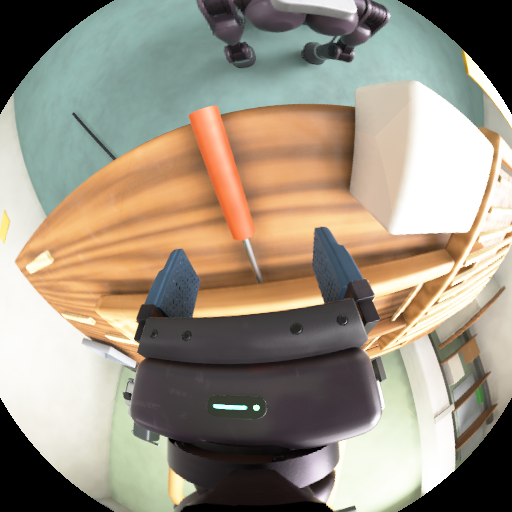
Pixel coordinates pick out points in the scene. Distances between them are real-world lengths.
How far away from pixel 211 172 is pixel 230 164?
0.019 metres

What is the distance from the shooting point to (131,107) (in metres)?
0.546

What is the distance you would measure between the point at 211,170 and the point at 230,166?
0.018m

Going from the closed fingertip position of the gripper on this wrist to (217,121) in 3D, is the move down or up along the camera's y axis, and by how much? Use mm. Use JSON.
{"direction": "up", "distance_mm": 115}

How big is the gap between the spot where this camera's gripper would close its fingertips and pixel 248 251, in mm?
86

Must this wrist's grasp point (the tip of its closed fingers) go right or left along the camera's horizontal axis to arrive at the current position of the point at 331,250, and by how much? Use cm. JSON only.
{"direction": "right", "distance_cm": 4.8}

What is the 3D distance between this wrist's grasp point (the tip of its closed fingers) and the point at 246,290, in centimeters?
11.5

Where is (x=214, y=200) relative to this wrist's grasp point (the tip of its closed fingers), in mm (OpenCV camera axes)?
(-43, -64, 58)

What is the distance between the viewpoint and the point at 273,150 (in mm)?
154

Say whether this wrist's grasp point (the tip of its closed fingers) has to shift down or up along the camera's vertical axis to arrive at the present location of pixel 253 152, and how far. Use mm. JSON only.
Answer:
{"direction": "up", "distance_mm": 104}

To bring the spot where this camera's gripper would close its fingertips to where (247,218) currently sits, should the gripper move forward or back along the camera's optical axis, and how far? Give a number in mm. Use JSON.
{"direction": "forward", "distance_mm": 51}

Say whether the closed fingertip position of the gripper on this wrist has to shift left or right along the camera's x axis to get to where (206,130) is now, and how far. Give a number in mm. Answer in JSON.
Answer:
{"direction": "left", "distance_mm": 37}

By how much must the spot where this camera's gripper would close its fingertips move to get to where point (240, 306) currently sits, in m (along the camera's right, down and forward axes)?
(-0.016, 0.064, 0.088)

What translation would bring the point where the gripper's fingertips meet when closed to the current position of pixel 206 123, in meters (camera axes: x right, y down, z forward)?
(-0.037, -0.111, -0.018)

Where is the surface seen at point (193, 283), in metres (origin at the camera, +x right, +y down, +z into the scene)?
(-0.050, 0.022, 0.133)

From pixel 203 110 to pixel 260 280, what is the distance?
0.220 metres

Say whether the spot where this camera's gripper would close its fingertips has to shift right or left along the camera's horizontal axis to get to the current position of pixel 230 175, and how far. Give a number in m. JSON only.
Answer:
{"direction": "left", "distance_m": 0.019}

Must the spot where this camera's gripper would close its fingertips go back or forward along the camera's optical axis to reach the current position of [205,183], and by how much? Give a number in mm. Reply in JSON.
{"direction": "forward", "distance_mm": 44}

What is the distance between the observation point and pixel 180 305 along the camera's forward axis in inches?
4.22

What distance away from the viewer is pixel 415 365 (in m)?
0.907
